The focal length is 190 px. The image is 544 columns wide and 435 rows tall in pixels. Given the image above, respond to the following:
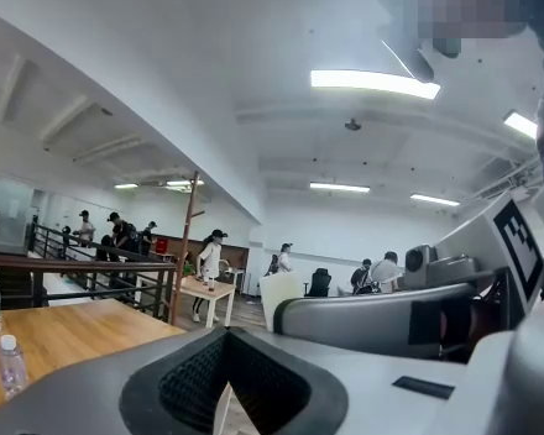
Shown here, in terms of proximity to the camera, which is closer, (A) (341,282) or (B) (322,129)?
(B) (322,129)

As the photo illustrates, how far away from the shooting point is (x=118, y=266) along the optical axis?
107.6 cm

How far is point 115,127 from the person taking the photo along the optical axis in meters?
2.93

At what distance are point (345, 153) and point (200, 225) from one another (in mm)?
4017

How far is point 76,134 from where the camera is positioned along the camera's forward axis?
2817 mm

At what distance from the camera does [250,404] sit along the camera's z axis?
0.225 ft

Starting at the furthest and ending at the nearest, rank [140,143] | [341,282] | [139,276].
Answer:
[341,282]
[140,143]
[139,276]

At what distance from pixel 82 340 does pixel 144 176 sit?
18.258 ft

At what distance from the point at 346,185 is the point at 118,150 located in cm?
540.1

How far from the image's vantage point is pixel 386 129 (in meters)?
2.74

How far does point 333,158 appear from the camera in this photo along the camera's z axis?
3805 mm

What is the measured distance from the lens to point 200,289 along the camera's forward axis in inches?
73.05

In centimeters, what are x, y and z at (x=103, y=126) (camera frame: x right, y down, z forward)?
(-345.4, -210.8, 281.1)

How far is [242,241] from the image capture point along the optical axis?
4.96 metres

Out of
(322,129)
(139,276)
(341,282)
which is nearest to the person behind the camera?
(139,276)

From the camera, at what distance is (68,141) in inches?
117.10

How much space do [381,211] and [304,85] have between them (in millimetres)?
3862

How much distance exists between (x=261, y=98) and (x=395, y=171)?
3070mm

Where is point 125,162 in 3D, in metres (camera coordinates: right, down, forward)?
(-4.105, -1.727, 4.276)

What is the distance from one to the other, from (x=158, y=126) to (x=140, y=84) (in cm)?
37.3

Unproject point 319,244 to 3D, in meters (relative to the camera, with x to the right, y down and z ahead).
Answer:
(1.234, 0.667, 4.843)

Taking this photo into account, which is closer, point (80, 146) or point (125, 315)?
point (125, 315)

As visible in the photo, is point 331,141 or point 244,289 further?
point 244,289
